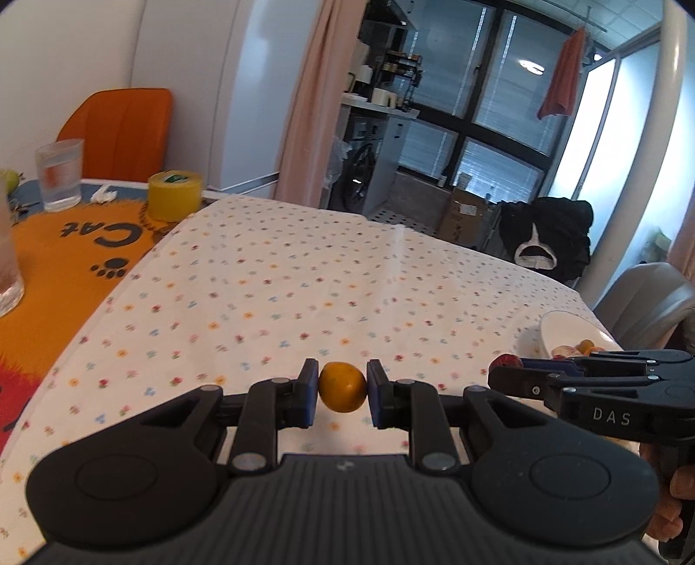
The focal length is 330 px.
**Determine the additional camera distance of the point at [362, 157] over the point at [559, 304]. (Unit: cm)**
The gap is 131.5 centimetres.

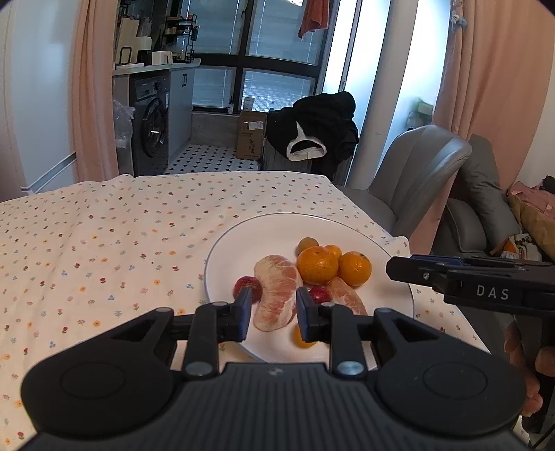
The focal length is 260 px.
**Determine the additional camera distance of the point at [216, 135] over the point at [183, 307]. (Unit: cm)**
The gap is 232.6 centimetres.

